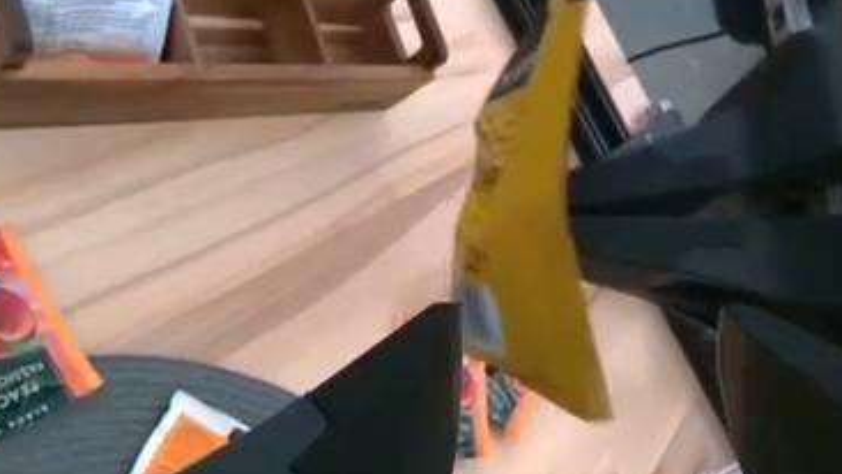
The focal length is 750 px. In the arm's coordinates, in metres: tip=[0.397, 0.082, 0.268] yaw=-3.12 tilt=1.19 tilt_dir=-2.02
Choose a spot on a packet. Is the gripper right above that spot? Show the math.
Packet: at (532, 228)
Where the gripper would land: (551, 357)
Offset right in the picture ≈ -0.011 m
Offset up in the picture ≈ 0.016 m
Picture right, in the arm's axes = (cos(yaw), sin(yaw)) = (cos(-3.12), sin(-3.12)) = (-1.000, -0.022)
Picture up, in the arm's axes = (-sin(yaw), cos(yaw)) = (0.022, -1.000)
Move = offset right · picture right + offset up · picture up = -0.011 · (-1.000, -0.022) + 0.016 · (0.022, -1.000) = (0.011, -0.016) m
Goal = tip + move = (0.397, 0.082) + (0.011, -0.016) = (0.408, 0.066) m
Length of the move = √(0.011² + (-0.016)²) = 0.019 m
Lined up (within 0.02 m)? 0.019 < 0.02, so yes
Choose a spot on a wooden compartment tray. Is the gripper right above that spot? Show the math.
Wooden compartment tray: at (302, 21)
Where the gripper would land: (551, 357)
Offset right in the picture ≈ 0.040 m (measured in the arm's xy plane; from this camera angle, the point appears left of the landing spot)
Offset up in the picture ≈ 0.275 m
Picture right, in the arm's axes = (cos(yaw), sin(yaw)) = (cos(-3.12), sin(-3.12)) = (-1.000, -0.022)
Picture up, in the arm's axes = (-sin(yaw), cos(yaw)) = (0.022, -1.000)
Move = offset right · picture right + offset up · picture up = 0.040 · (-1.000, -0.022) + 0.275 · (0.022, -1.000) = (-0.034, -0.276) m
Goal = tip + move = (0.397, 0.082) + (-0.034, -0.276) = (0.363, -0.194) m
Length of the move = √((-0.034)² + (-0.276)²) = 0.278 m
Lined up (within 0.02 m)? 0.278 ≥ 0.02, so no
